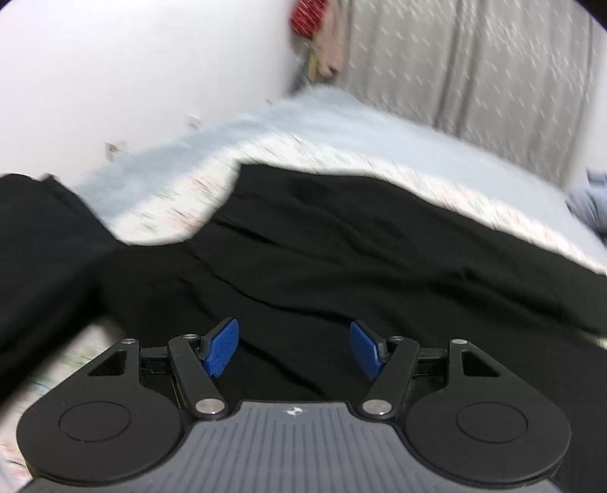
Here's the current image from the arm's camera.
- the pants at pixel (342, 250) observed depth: 317mm.
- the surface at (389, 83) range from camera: 1815mm.
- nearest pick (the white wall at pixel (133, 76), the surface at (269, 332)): The surface at (269, 332).
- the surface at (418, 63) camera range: 1621mm.
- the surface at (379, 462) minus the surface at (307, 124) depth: -744mm.
